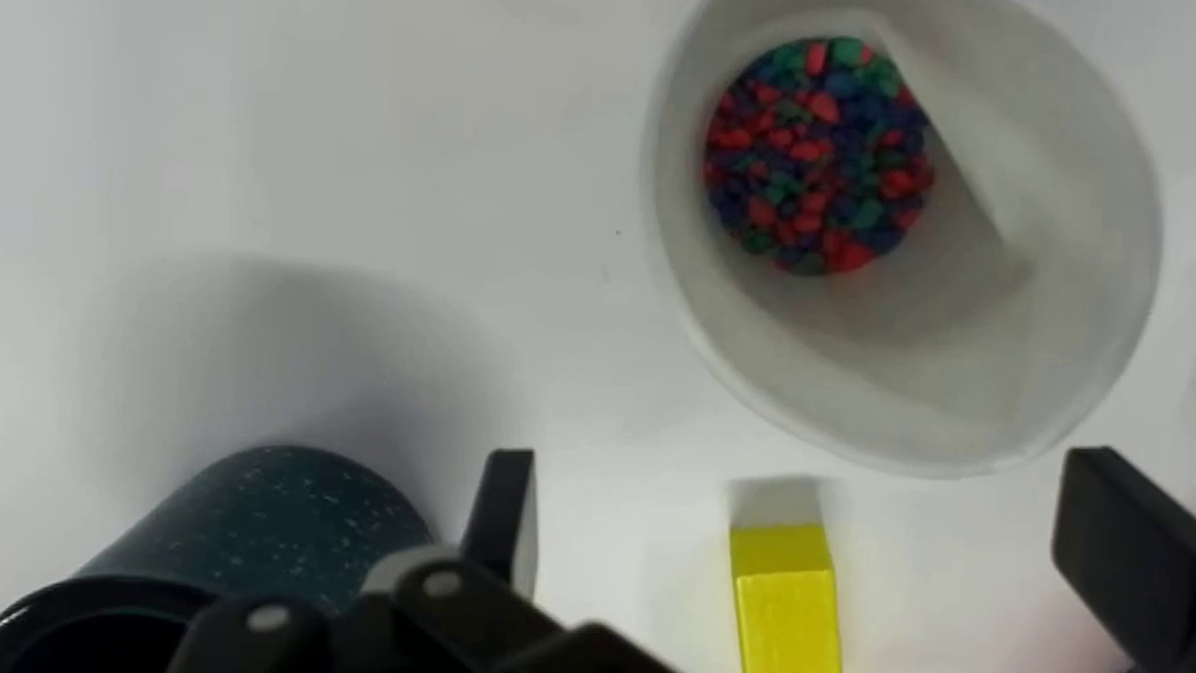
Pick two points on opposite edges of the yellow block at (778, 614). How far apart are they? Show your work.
Physical size ≈ 2.8 cm
Edges: (738, 619), (835, 609)
Apparent size = √((835 − 738)² + (619 − 609)²) = 98 px
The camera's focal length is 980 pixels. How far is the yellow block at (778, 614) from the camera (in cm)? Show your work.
Distance from the camera = focal length × physical size ÷ apparent size = 980 × 2.8 ÷ 98 = 28.0 cm
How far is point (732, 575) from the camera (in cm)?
27.9
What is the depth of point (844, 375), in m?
0.205
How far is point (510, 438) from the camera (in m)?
0.299
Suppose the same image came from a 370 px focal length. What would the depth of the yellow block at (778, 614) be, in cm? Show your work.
Distance from the camera = focal length × physical size ÷ apparent size = 370 × 2.8 ÷ 98 = 10.6 cm
